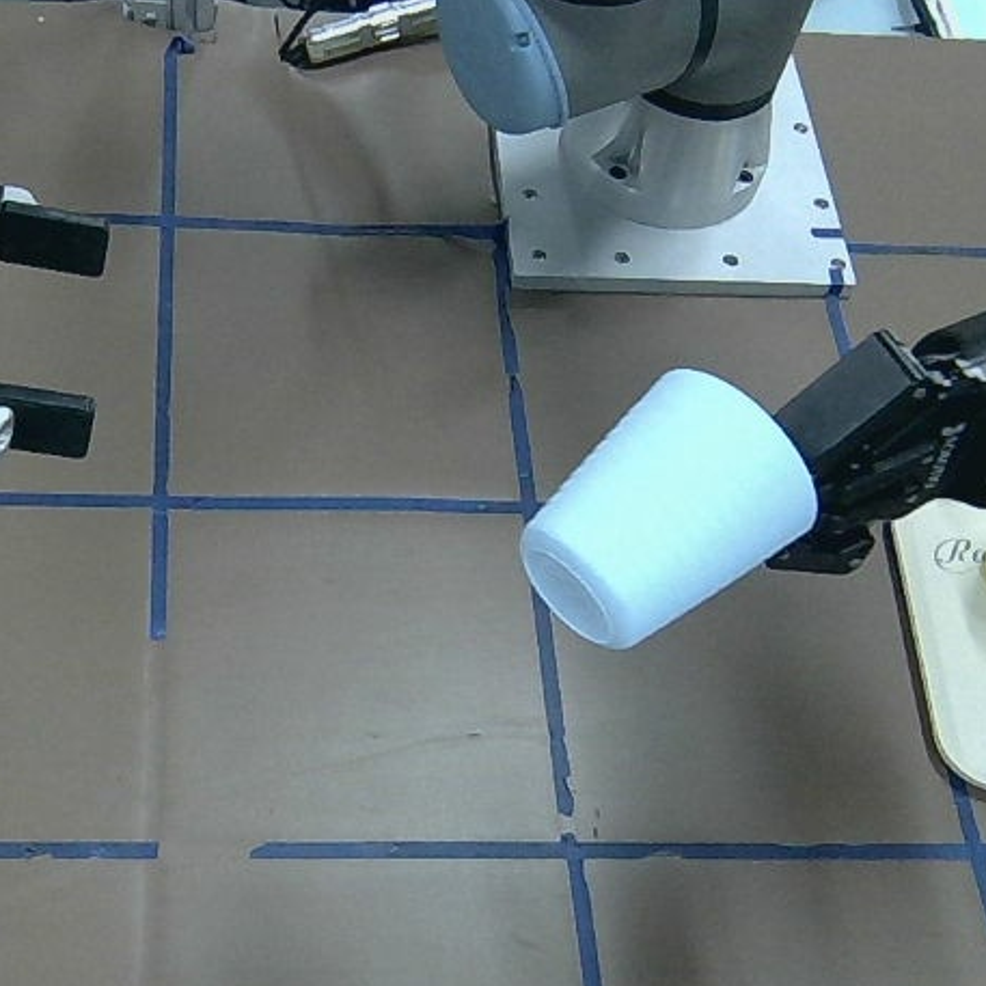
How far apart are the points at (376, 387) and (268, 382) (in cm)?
7.4
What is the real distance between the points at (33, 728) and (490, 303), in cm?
44.7
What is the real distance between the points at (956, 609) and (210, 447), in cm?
48.7
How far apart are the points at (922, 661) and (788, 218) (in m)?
0.36
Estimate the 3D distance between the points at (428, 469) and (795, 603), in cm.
24.8
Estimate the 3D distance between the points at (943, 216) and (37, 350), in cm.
68.7
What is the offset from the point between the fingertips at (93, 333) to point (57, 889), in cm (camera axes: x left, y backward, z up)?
6.1, -33.2, -24.5
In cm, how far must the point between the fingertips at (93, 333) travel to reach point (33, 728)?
42.2
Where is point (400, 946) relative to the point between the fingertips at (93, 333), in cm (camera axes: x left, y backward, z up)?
-13.0, -32.4, -27.5
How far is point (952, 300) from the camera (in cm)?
109.0
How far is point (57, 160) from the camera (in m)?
1.12
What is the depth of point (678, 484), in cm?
52.3
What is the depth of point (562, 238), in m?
1.09
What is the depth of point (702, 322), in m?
1.06
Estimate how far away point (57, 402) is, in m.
0.47
